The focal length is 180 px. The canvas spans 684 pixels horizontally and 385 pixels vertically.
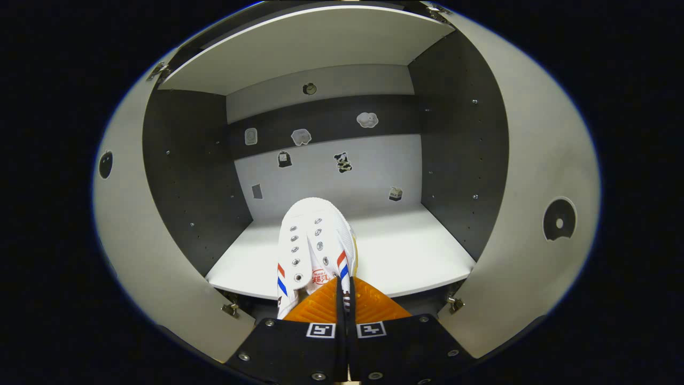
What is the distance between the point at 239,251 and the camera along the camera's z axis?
1.082 ft

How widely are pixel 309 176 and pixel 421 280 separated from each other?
36.5 centimetres

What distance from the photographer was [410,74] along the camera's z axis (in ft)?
1.01

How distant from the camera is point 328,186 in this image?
17.50 inches

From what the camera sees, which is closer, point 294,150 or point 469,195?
point 469,195

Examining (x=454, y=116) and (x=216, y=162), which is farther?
(x=216, y=162)

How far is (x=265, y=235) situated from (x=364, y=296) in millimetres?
367

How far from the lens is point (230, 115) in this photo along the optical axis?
0.34m

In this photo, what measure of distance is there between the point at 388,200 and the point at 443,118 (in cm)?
28.8

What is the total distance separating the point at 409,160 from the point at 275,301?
22.77 inches

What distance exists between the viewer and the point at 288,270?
5.45 inches

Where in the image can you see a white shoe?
(314, 240)

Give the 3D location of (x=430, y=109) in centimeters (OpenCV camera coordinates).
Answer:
(19.2, -21.8, 29.3)

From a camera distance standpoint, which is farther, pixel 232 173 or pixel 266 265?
pixel 232 173

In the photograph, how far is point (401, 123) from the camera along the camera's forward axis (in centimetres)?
37.6

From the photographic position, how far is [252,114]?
35.2 centimetres

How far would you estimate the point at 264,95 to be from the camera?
332 mm

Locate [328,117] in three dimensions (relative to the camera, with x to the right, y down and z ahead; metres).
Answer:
(-0.036, -0.215, 0.370)
